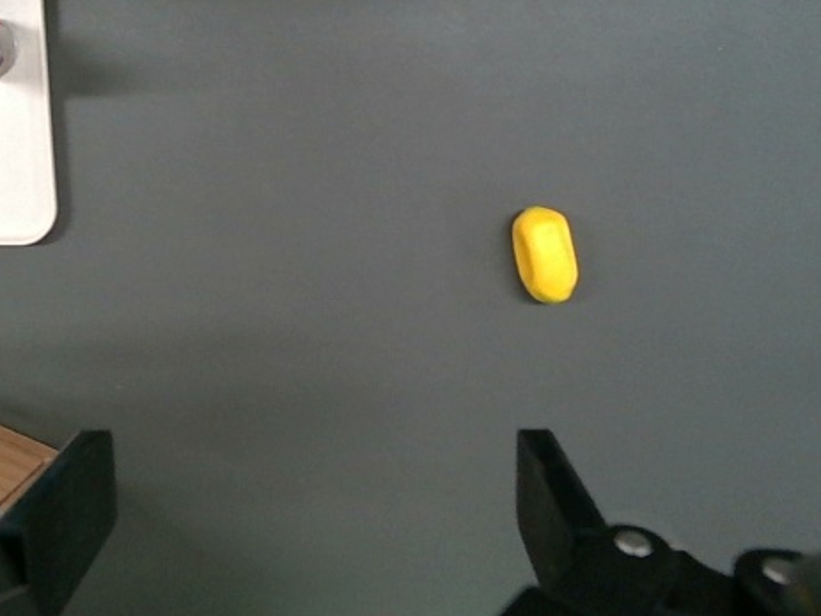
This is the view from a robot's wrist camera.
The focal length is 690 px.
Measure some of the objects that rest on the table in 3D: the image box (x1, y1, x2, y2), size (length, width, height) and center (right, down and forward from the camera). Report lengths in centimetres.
1. yellow object: [512, 206, 578, 304]; [7.8, 4.5, 4.6]; [11.0, -4.6, 58.3] cm

